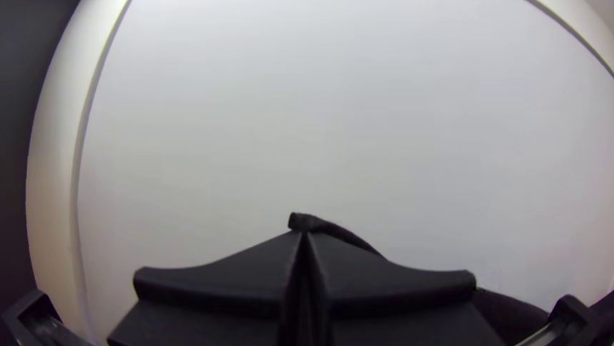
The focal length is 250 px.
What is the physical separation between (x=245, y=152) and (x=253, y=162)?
2.3 centimetres

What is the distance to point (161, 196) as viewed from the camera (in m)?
0.438

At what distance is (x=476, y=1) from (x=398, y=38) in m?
0.277

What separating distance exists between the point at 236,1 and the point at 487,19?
578 mm

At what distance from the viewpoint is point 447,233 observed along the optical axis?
14.84 inches

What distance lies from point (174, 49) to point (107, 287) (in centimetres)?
64.8

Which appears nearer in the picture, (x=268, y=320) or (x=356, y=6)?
(x=268, y=320)

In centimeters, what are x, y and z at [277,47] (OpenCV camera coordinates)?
(-5.5, -23.8, 42.1)

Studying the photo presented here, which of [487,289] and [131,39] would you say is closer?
[487,289]

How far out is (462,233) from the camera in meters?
0.373

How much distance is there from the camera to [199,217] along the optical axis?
1.401 ft

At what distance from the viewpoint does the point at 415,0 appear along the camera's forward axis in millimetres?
385

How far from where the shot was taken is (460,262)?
37.1 cm

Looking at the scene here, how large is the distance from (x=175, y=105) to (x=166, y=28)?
0.760 ft

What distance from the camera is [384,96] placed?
0.397m

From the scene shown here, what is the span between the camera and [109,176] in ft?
1.503

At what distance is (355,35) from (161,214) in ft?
1.715

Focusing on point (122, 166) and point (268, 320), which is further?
point (122, 166)

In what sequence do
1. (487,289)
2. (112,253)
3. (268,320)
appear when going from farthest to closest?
(112,253), (487,289), (268,320)

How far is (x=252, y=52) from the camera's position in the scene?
42.6cm

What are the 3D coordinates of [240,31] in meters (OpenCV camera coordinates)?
(-0.137, -0.291, 0.432)

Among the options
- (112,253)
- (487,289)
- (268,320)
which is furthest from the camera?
(112,253)

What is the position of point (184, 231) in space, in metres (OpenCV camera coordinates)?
(-0.239, 0.116, 0.430)
